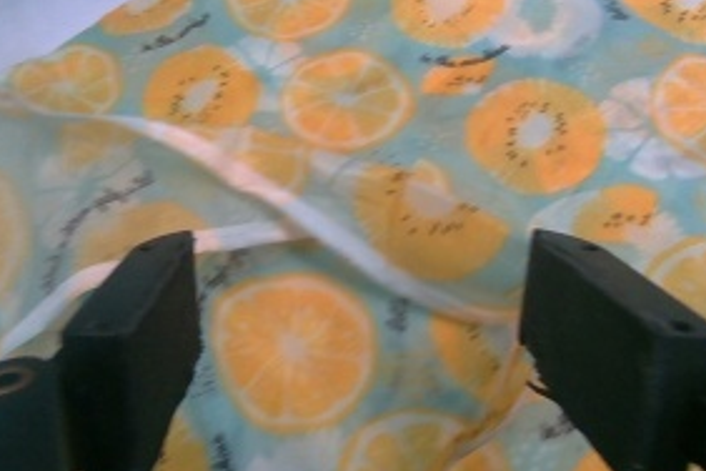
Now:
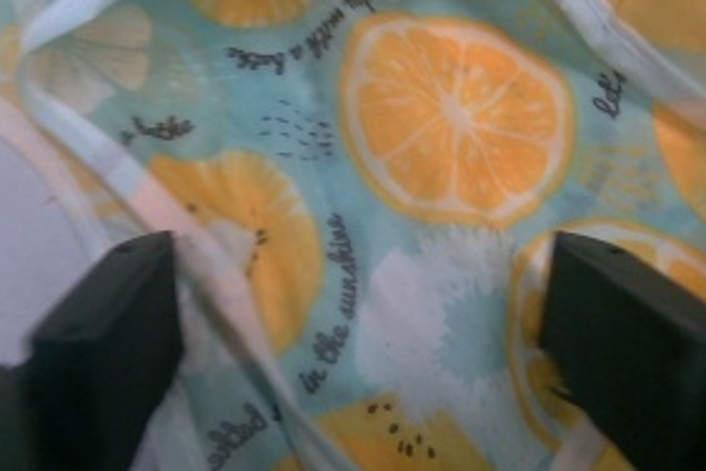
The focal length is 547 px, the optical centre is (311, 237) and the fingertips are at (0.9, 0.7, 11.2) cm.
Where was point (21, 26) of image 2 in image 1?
[2, 337]
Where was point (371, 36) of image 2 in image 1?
[225, 307]
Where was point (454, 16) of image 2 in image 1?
[293, 271]
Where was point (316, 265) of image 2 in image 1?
out of view
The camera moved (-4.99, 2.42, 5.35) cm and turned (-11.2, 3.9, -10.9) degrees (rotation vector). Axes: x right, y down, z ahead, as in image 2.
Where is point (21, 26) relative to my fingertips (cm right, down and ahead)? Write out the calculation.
Match in image 1: (2, 337)
Lens distortion: small
With the camera's turn undone = (2, 337) rotated by (11.2, -3.9, 10.9) degrees = (-51, 166)
Shift in y = 166 - 26 = 140 px
Pixels from centre = 166 - 237 = -71 px
Depth = (focal length · move down - pixels from centre · move ahead) / shift = (547 · 2.42 - (-71) · 5.35) / 140 = (1323.74 - (-379.85)) / 140 = 1703.59 / 140 = 12.2 cm
Right of the camera = (x - centre x) · depth / focal length = (21 - 311) · 12.2 / 547 = -6.5 cm
Down from the camera = (y - centre y) · depth / focal length = (26 - 237) · 12.2 / 547 = -4.7 cm
Offset = (right, down, depth) - fingertips = (-6.5, -4.7, 12.2) - (0.9, 0.7, 11.2) = (-7.4, -5.4, 1.0) cm
If I closed now, would that point be between the fingertips? no
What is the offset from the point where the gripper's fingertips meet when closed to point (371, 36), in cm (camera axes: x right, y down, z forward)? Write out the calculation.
Match in image 1: (225, 307)
Lens distortion: small
With the camera's turn undone = (225, 307) rotated by (11.2, -3.9, 10.9) degrees = (185, 179)
Shift in x = 185 - 371 = -186 px
Pixels from centre = 185 - 311 = -126 px
Depth = (focal length · move right - pixels from centre · move ahead) / shift = (547 · (-4.99) - (-126) · 5.35) / (-186) = (-2729.53 - (-674.1)) / (-186) = -2055.43 / (-186) = 11.1 cm
Right of the camera = (x - centre x) · depth / focal length = (371 - 311) · 11.1 / 547 = 1.2 cm
Down from the camera = (y - centre y) · depth / focal length = (36 - 237) · 11.1 / 547 = -4.1 cm
Offset = (right, down, depth) - fingertips = (1.2, -4.1, 11.1) - (0.9, 0.7, 11.2) = (0.3, -4.8, -0.1) cm
If I closed now, would that point be between the fingertips? no
